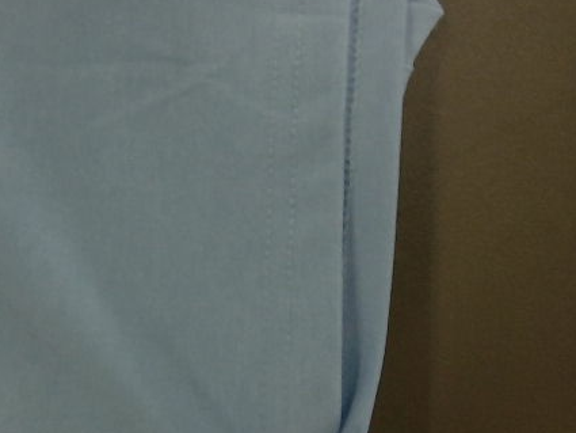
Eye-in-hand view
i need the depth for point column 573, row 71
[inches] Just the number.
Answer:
7.2
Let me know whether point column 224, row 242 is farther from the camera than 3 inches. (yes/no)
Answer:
yes
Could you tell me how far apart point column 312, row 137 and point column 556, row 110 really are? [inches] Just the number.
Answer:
2.8
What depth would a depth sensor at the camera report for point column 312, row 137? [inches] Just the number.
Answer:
6.8
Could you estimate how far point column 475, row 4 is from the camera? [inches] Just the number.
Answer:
7.1
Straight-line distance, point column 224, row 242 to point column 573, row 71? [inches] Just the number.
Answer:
4.4
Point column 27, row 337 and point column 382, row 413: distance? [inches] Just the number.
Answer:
3.8
